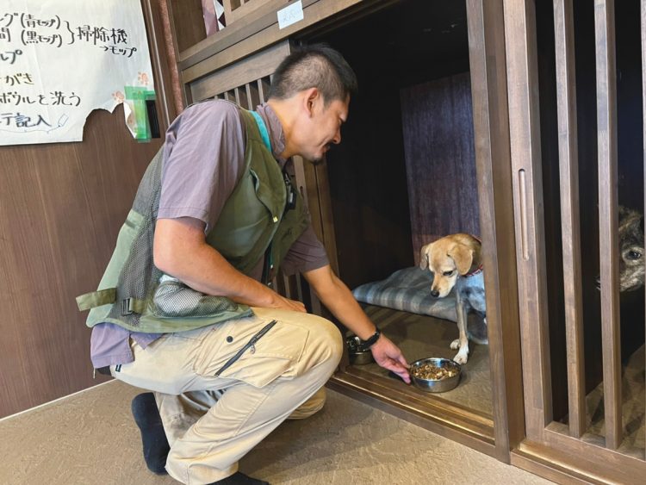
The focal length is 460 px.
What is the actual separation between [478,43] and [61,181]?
171cm

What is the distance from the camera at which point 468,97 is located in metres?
2.54

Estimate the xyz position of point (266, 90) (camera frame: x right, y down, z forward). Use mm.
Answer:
(-220, -594, 1786)

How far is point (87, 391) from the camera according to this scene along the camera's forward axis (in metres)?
2.05

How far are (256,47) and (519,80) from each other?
3.20 ft

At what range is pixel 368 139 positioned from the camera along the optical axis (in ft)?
8.99

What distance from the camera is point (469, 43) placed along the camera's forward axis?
1.12m

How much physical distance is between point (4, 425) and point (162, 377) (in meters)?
1.09

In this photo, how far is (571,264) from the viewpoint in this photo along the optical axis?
1.12 m

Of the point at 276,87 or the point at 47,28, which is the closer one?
the point at 276,87

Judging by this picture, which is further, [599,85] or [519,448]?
[519,448]

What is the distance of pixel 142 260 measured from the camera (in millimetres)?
1230

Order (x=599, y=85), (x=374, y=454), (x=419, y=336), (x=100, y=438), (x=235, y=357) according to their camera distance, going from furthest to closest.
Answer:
(x=419, y=336) → (x=100, y=438) → (x=374, y=454) → (x=235, y=357) → (x=599, y=85)

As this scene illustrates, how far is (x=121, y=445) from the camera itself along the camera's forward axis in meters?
1.60

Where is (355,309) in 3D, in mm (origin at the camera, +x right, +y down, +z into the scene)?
(113, 236, 1609)

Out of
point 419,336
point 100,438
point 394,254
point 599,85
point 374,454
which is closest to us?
point 599,85

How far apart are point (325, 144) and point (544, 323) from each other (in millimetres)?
788

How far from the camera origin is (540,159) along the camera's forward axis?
115cm

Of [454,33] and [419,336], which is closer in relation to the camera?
[454,33]

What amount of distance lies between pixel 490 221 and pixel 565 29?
461mm

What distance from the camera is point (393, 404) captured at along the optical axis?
1.60 metres

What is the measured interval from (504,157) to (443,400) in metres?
0.87

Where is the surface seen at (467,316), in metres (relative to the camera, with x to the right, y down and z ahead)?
(0.66, 0.34, 2.09)
